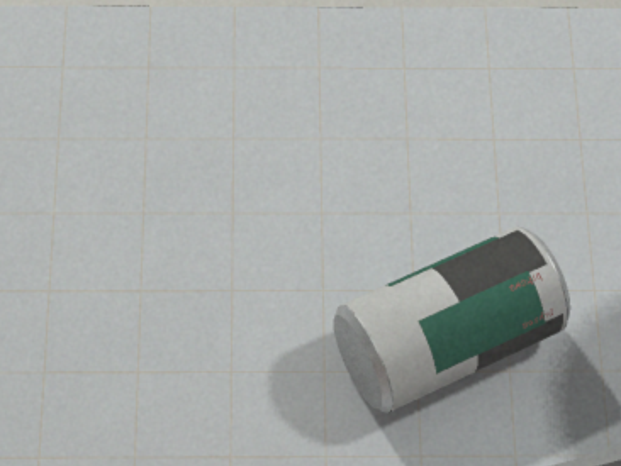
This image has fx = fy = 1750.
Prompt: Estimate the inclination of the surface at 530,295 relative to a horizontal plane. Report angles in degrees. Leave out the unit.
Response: 35

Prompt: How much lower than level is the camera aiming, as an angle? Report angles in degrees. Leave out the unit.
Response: 59

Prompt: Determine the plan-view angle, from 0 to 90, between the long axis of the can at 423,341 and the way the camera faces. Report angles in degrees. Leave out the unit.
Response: 61

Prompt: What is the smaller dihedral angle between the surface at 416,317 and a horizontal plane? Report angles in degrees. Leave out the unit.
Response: 8

